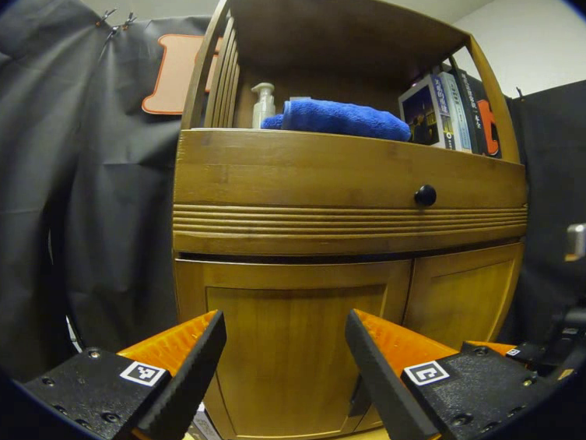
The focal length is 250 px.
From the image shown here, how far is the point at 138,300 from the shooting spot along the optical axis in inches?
20.19

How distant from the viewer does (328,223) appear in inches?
9.84

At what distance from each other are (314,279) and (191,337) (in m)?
0.160

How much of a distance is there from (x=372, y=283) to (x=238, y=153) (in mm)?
218

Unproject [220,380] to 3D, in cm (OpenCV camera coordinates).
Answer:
(-9.1, 24.0, 25.1)

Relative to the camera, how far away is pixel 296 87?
1.984 ft

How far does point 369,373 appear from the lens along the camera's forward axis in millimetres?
95

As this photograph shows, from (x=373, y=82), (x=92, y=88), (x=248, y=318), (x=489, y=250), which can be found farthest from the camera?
(x=373, y=82)

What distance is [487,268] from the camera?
0.289 m

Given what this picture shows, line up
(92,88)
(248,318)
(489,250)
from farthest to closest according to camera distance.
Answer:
1. (92,88)
2. (489,250)
3. (248,318)

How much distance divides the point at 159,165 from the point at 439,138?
2.106 feet

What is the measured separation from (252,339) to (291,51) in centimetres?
71.1

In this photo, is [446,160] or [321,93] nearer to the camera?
[446,160]

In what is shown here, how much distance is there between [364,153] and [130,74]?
0.717 meters

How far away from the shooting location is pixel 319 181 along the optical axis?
0.250 metres

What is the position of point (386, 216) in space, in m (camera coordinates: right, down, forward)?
(0.102, -0.003, 0.258)

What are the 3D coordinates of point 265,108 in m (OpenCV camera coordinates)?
(-0.055, -0.255, 0.456)

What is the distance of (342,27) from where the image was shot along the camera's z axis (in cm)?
40.0

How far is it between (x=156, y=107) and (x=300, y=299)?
2.074 feet

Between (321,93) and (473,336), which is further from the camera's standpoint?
(321,93)

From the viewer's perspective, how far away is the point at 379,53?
0.484 m

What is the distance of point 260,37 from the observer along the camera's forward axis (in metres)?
0.456
